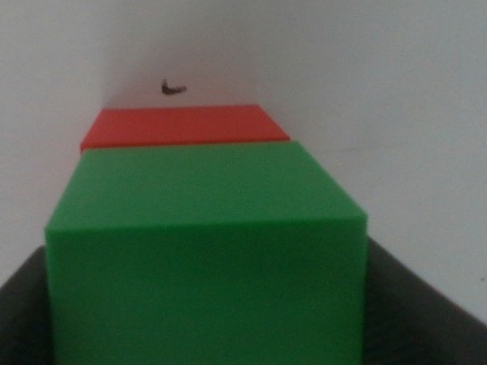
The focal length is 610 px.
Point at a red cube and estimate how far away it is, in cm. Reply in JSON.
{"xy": [183, 124], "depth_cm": 15.7}
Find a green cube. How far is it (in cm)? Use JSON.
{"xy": [209, 255], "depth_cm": 9.1}
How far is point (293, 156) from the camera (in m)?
0.13
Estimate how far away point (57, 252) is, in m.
0.09
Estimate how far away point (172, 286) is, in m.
0.09
